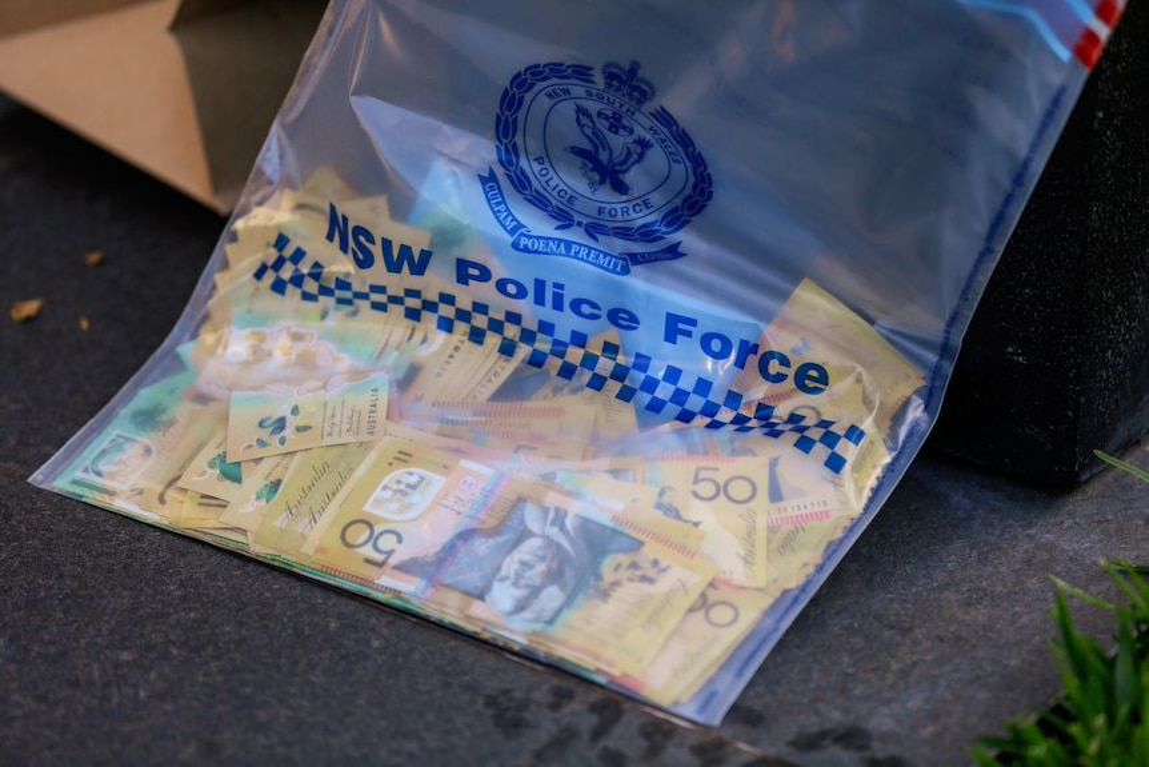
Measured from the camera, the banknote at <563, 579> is 28.9 inches away.
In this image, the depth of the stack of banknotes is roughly 31.0 inches.
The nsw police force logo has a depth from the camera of 30.1 inches.
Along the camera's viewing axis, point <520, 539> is 29.4 inches out.
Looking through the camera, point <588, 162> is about 30.1 inches away.
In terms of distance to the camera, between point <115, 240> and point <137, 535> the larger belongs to point <115, 240>.
